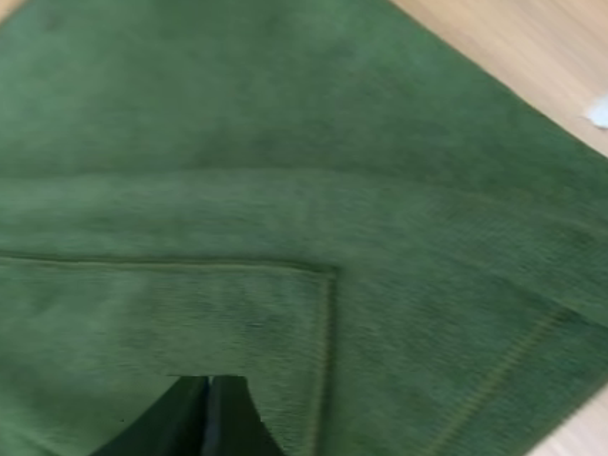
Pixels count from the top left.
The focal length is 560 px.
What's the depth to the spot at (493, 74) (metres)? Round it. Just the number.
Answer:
0.25
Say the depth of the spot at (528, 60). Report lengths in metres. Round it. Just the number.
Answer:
0.25
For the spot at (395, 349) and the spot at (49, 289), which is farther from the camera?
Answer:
spot at (49, 289)
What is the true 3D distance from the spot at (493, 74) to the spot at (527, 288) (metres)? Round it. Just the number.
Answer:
0.10
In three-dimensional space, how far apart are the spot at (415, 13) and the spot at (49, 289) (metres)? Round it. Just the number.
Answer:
0.22
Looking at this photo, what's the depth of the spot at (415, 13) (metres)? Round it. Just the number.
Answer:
0.27
